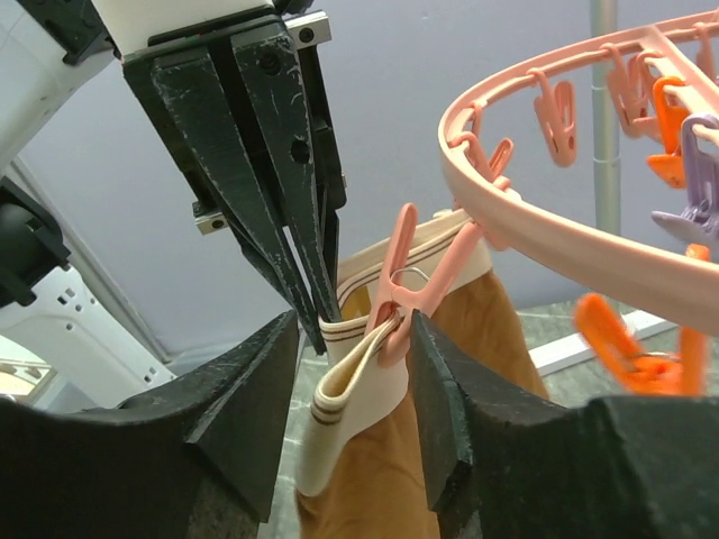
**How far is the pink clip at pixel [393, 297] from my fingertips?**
About 2.6 centimetres.

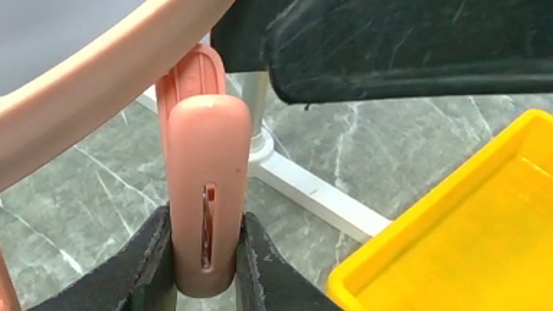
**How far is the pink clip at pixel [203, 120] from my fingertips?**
About 5.4 centimetres.

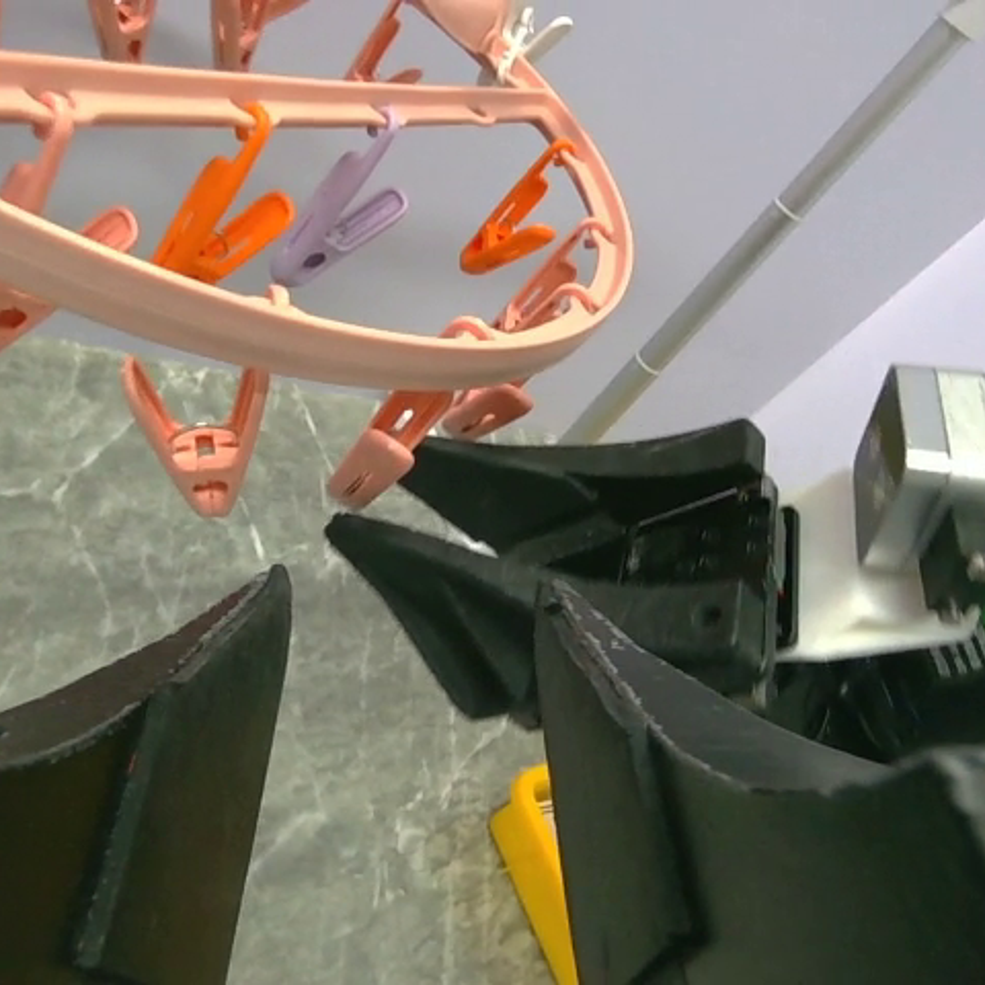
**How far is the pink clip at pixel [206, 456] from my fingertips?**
About 8.0 centimetres.

